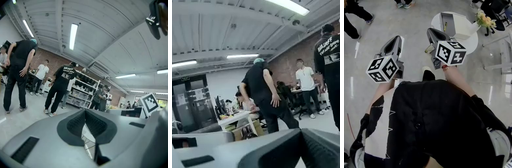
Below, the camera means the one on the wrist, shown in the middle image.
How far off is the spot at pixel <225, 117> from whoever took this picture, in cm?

207.5 centimeters.

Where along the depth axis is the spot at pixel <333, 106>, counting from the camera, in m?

1.013 meters.

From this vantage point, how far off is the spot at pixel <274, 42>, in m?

4.048 meters.

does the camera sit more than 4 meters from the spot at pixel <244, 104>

No.

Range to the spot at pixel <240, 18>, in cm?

236.5 centimeters.

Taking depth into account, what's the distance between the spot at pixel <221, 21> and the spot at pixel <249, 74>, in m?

1.795 meters.

